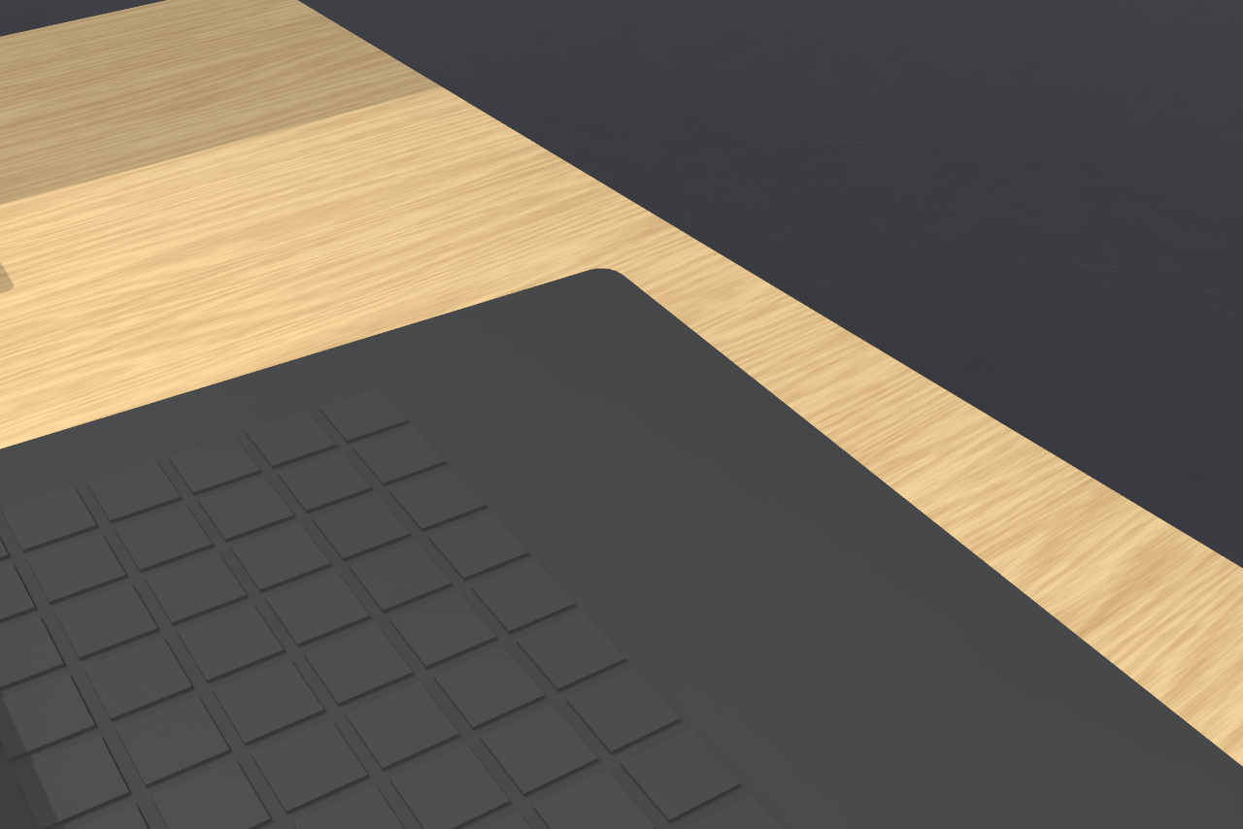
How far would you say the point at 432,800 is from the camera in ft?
0.905

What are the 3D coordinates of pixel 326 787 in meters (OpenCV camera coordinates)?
(-0.054, 0.068, 0.277)

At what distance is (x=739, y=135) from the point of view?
1.968 metres

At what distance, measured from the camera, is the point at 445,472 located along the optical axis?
1.161 feet

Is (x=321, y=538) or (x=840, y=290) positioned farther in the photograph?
(x=840, y=290)

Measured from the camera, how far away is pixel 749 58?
217.4 cm

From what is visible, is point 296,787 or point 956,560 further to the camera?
point 956,560

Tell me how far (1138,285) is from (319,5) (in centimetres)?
127.4

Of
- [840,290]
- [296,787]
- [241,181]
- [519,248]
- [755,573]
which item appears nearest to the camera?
[296,787]

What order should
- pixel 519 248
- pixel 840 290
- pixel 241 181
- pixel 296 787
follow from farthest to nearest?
1. pixel 840 290
2. pixel 241 181
3. pixel 519 248
4. pixel 296 787

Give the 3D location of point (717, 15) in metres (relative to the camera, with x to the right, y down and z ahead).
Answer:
(0.144, -0.603, 2.306)

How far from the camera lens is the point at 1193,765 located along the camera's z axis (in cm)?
29.0

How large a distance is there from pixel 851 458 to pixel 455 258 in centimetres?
15.6

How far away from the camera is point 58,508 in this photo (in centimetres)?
33.9

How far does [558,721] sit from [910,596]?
3.29 inches

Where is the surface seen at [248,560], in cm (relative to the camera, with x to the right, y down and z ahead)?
(-8.0, 3.1, 32.7)

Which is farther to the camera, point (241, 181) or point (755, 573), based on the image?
point (241, 181)

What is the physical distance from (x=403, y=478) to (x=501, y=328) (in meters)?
0.068

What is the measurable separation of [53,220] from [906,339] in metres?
1.206

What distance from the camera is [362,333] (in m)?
0.429

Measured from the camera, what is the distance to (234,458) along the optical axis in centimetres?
35.5

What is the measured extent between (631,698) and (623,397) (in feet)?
0.340

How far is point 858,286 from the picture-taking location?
1667 mm
